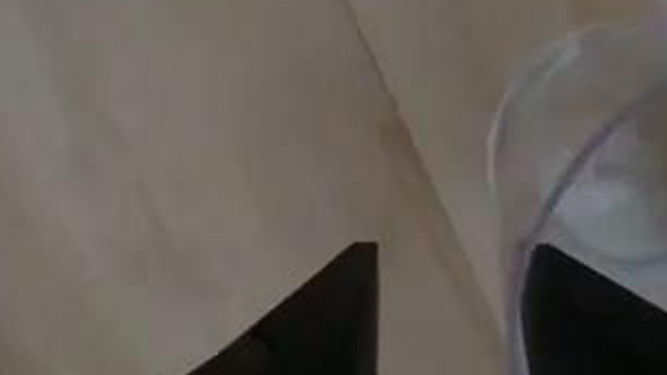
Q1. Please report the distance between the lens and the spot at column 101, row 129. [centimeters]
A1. about 17.9 cm

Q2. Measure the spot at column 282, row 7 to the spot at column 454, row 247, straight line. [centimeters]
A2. about 7.1 cm

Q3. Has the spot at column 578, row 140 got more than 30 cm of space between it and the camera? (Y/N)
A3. N

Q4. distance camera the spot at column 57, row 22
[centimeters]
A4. about 17.3 cm

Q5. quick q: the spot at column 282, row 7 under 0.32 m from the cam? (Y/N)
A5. Y

